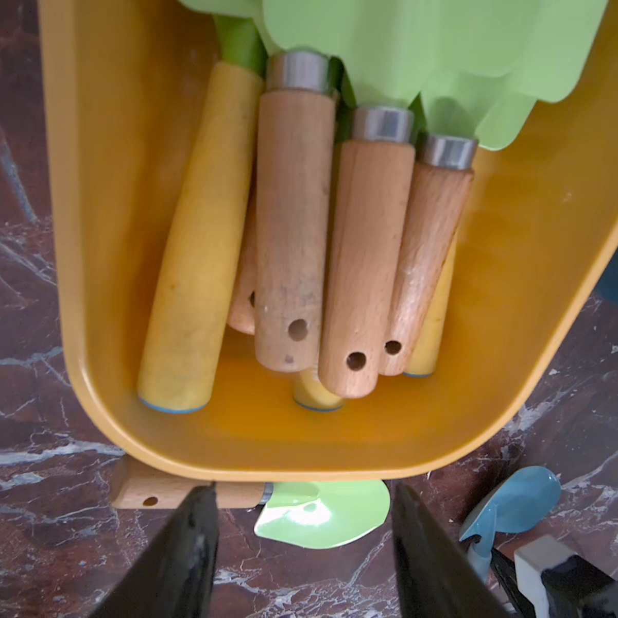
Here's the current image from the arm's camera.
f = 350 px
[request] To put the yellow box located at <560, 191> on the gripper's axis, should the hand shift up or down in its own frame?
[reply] up
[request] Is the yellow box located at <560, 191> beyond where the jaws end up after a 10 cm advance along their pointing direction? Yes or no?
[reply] No
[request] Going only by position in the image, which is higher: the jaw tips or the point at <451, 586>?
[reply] The jaw tips
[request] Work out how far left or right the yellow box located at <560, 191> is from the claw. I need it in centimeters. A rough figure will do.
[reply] right by 10
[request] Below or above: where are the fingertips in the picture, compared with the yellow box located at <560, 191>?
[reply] Below
